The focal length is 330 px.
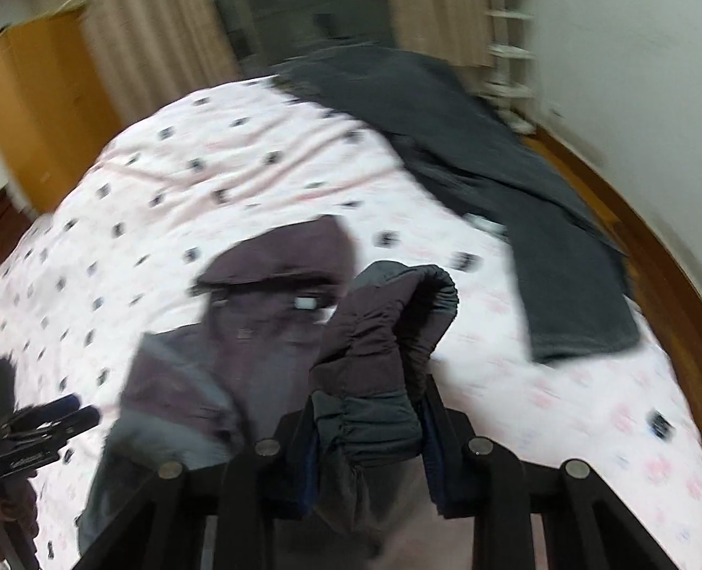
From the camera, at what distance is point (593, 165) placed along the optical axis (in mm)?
1119

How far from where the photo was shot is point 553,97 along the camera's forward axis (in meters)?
1.236

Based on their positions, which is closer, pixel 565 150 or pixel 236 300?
pixel 236 300

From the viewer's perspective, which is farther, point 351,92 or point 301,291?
point 351,92

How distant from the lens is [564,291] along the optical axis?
309mm

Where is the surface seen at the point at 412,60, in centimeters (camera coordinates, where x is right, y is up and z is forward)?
(12.4, 49.0, 58.3)

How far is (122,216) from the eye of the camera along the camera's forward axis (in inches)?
25.15

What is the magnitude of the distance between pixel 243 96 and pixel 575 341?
804 mm

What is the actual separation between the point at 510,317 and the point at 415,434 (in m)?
0.286

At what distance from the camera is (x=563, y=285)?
0.312 meters

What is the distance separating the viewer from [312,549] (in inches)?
8.64

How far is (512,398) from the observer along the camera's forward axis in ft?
0.886

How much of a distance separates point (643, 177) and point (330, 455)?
1.390 meters

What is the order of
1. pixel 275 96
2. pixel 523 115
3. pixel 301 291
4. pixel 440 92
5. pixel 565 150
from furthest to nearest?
pixel 523 115
pixel 565 150
pixel 275 96
pixel 440 92
pixel 301 291

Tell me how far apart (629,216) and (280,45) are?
1.960 m

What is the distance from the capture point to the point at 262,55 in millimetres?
1513

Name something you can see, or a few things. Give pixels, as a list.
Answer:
- wooden cabinet (44, 101)

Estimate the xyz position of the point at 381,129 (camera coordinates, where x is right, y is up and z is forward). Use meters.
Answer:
(0.051, 0.280, 0.546)
